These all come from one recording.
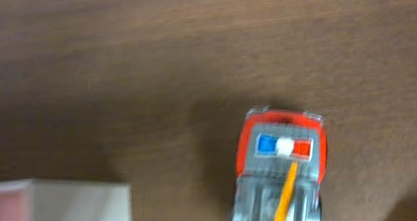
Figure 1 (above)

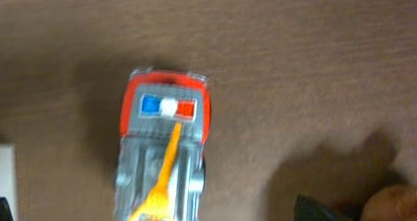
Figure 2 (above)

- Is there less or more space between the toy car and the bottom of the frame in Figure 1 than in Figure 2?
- Less.
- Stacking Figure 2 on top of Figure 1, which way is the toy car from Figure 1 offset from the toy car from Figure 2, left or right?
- Right.
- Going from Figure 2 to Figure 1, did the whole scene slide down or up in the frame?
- Down.
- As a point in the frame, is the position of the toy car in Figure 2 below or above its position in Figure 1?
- Above.
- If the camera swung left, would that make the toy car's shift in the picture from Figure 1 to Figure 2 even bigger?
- No.
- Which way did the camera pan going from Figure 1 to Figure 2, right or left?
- Right.
